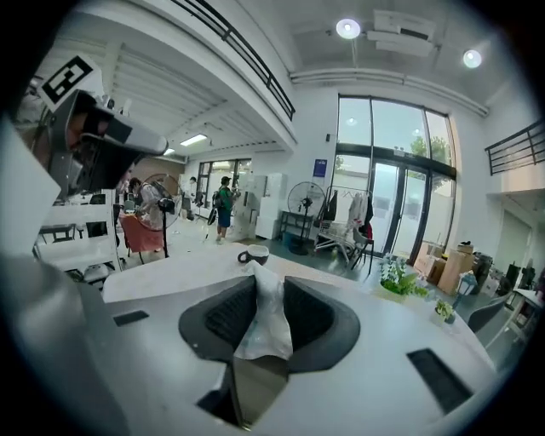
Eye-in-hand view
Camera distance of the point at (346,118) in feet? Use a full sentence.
Looking through the camera, the point at (346,118) is about 9.4 ft away.
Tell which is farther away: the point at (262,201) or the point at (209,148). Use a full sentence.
Measured from the camera, the farther of the point at (262,201) and the point at (209,148) is the point at (209,148).
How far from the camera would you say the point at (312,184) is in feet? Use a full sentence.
From where the picture was taken, the point at (312,184) is about 10.3 ft away.
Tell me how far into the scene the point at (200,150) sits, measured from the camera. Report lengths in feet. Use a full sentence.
The point at (200,150) has a depth from the camera of 15.9 ft.
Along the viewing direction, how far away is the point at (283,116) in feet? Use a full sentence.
The point at (283,116) has a depth from the camera of 7.6 ft.
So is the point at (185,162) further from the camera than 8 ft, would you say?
yes
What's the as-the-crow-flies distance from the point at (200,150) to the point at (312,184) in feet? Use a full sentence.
distance from the point at (200,150) to the point at (312,184) is roughly 16.1 ft
